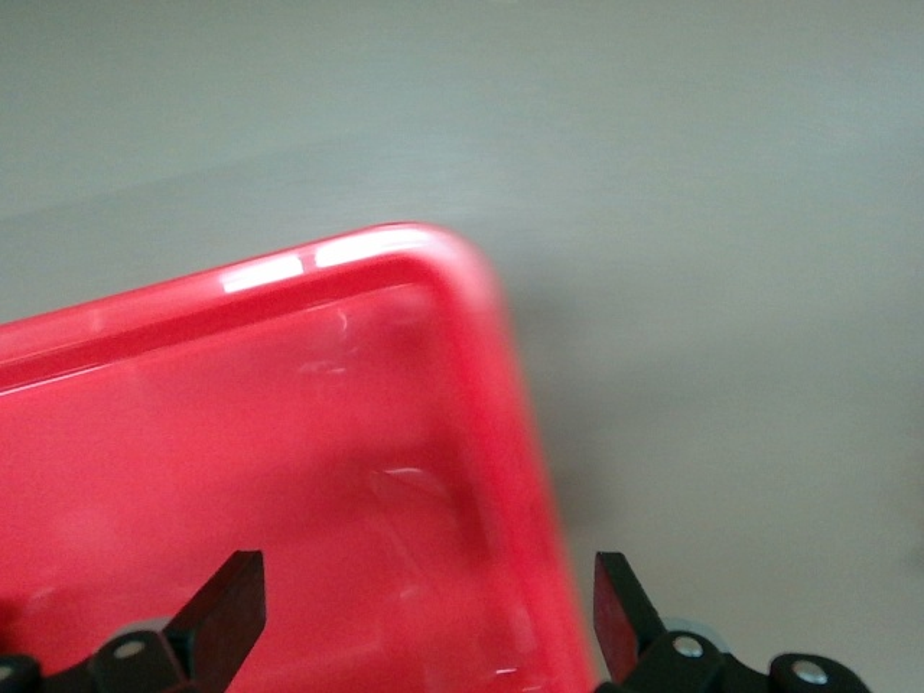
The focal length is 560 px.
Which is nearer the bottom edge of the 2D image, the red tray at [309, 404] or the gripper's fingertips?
the gripper's fingertips
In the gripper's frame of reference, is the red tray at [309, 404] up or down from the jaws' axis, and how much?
up: 32 millimeters
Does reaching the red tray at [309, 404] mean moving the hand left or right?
left
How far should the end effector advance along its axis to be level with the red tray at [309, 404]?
86 millimeters
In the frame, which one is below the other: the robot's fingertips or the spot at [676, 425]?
the robot's fingertips
